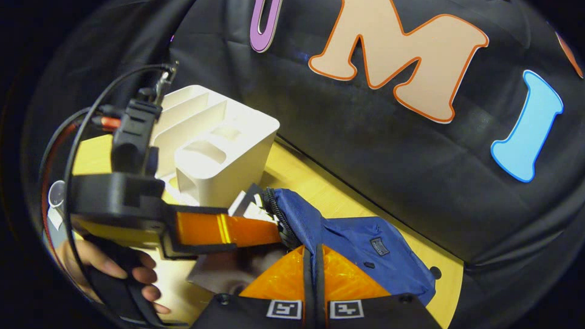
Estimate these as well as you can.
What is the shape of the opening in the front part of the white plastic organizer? The opening is rounded, roughly an oval.
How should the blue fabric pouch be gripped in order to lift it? Gently pinch a fold of fabric.
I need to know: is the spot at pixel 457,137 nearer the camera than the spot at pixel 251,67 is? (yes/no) Yes
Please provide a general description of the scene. A white compartmented organizer and a blue fabric pouch rest on a yellowish wooden table in front of a black cloth backdrop decorated with large colorful letters. Orange gripper fingers with black-and-white square markers appear at the bottom of the view. On the left, a hand holds another gripper device with cables attached.
